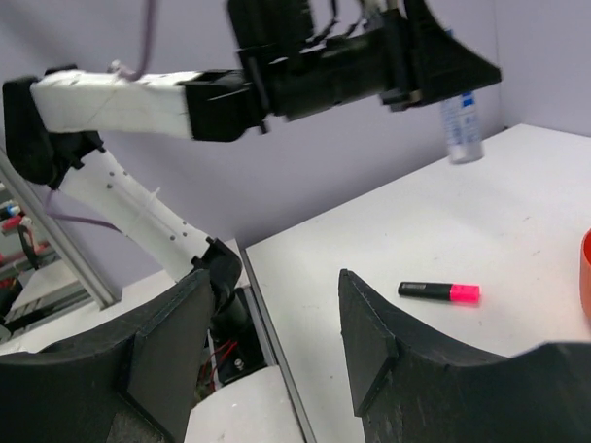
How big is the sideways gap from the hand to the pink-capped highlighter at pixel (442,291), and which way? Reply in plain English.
Close to 8.3in to the right.
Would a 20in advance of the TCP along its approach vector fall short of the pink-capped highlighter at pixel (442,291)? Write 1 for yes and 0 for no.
0
